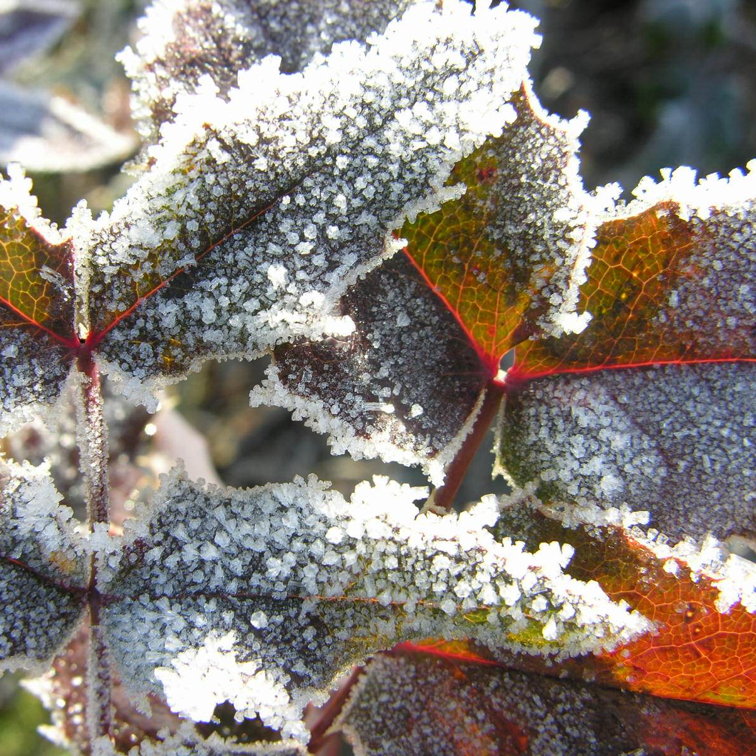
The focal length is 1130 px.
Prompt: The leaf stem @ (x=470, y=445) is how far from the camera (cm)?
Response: 10.3 cm

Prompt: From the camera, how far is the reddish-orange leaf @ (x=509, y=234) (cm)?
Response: 9.3 cm

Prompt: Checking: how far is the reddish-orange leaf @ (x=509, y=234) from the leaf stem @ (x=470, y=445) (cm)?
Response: 2.1 cm

